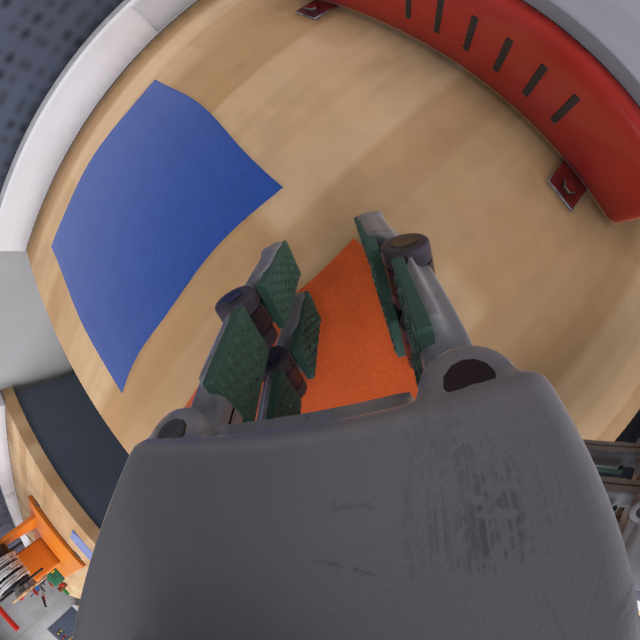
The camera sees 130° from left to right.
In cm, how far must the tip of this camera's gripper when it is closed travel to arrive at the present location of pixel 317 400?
8.7

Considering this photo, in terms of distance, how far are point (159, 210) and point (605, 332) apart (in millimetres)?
364

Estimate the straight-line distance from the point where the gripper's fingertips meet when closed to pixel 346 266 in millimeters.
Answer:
45

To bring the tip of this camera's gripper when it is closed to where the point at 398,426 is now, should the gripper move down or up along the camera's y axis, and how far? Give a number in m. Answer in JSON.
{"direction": "down", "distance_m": 0.028}

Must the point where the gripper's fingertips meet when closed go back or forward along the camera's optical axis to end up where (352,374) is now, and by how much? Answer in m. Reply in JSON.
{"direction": "forward", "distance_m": 0.047}

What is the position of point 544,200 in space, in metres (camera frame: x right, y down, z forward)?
(0.152, -0.081, 0.137)

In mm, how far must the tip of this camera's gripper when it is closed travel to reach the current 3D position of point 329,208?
68

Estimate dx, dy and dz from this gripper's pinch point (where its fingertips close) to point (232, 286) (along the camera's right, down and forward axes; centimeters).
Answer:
(-6.8, -0.9, 5.8)

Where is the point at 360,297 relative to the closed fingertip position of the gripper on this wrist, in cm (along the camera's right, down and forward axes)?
(1.7, 0.0, 4.1)

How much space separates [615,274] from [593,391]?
92 mm

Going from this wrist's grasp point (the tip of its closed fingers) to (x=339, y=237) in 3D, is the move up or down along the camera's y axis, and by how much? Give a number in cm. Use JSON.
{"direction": "up", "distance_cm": 3.7}

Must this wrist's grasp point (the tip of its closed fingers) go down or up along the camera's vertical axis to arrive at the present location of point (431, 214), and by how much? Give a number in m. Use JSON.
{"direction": "up", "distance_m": 0.051}

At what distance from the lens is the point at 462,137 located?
0.472ft

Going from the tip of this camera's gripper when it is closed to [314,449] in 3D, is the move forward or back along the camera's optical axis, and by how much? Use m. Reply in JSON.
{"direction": "back", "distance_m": 0.093}

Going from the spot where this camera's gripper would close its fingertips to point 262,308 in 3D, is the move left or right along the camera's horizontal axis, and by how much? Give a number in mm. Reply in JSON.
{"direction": "left", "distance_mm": 28}

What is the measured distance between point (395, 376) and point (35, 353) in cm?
78.9

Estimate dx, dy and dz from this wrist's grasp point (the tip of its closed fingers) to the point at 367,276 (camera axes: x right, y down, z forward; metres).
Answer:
(0.021, -0.012, 0.038)

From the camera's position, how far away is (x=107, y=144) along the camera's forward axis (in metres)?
0.20

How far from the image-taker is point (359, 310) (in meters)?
0.17

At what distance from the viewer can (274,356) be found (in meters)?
0.11
